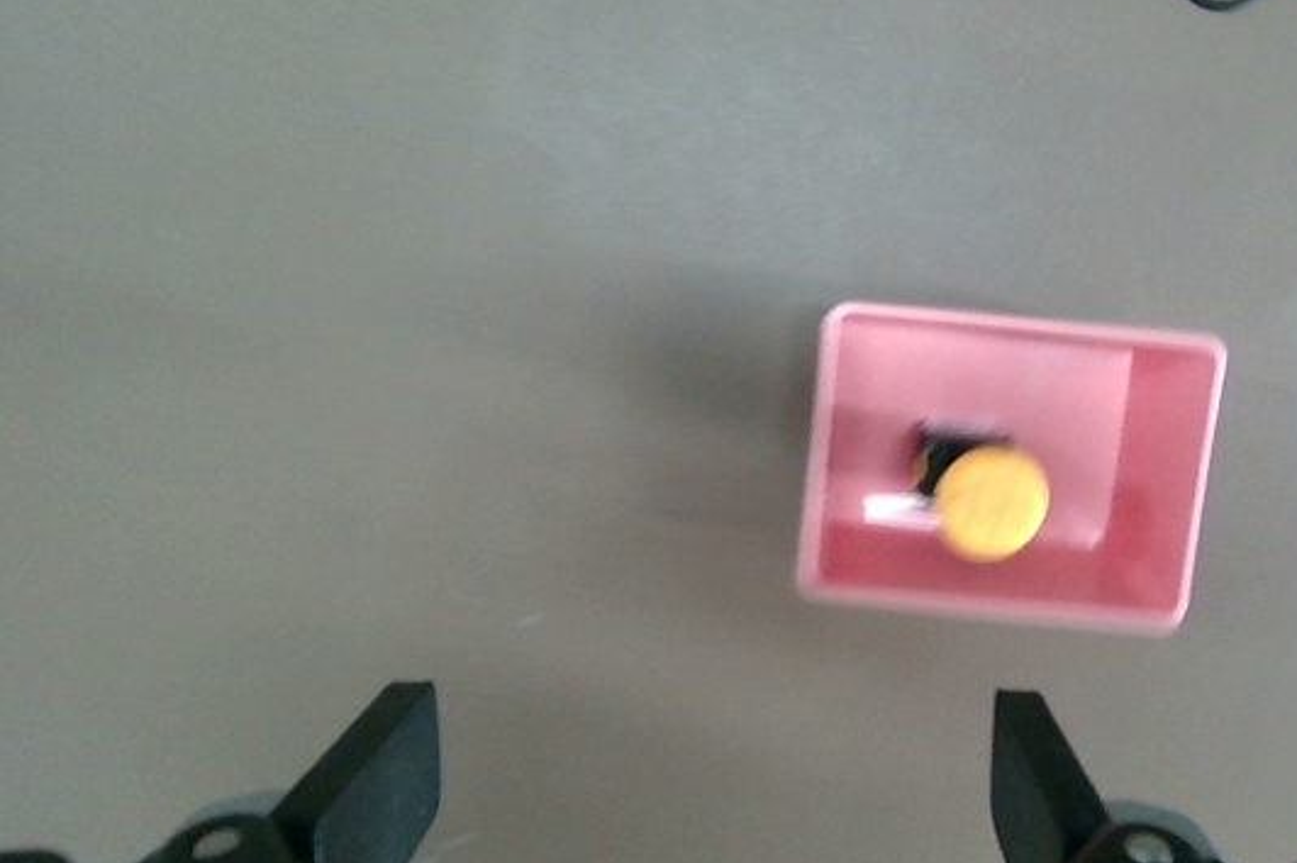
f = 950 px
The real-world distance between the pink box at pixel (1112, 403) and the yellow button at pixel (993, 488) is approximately 10.4 cm.
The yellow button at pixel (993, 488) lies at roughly 33.2 cm from the camera.
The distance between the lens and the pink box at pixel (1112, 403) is 40.6 cm.
